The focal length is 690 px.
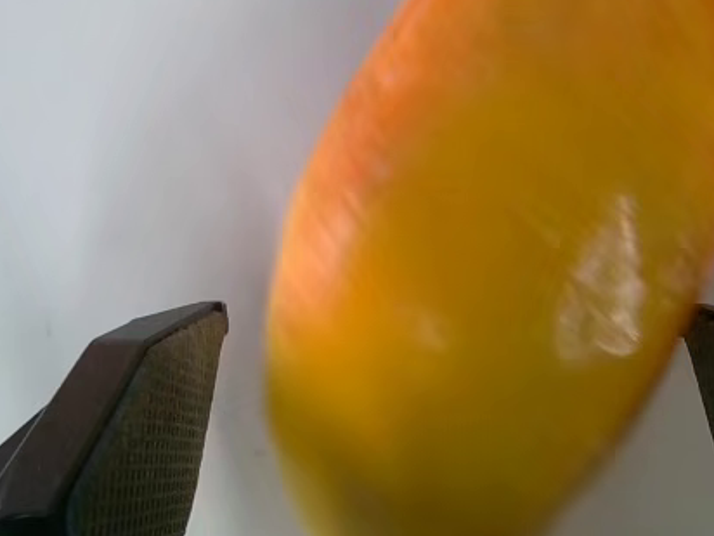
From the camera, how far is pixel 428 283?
0.236ft

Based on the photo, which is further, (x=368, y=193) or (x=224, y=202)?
(x=224, y=202)

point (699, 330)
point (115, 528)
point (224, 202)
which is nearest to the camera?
point (115, 528)

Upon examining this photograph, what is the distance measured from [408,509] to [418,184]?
0.036 m

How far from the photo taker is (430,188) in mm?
73

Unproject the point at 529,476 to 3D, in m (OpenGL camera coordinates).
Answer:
(0.019, -0.023, -0.073)

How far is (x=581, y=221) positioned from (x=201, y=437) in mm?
56

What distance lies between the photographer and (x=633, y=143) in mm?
71

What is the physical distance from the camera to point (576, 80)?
0.072 metres

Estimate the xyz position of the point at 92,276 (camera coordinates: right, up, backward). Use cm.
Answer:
(-5.2, -0.2, -13.7)

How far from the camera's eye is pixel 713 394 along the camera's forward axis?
0.086 m

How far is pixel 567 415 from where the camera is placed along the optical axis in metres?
0.073

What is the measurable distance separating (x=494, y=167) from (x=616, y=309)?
2.0 centimetres

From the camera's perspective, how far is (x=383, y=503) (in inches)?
3.02

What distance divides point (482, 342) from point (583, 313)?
0.44 inches

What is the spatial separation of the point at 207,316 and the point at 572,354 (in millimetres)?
49

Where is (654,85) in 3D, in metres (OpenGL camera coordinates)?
(0.032, 0.020, -0.072)

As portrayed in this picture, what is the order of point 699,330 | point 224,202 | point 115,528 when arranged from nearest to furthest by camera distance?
point 115,528 → point 699,330 → point 224,202

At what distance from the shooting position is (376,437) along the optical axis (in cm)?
7.5

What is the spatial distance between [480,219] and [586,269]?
12 millimetres

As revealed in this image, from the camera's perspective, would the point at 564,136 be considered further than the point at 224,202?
No

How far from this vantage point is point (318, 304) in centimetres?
7.9

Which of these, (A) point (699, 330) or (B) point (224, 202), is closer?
(A) point (699, 330)
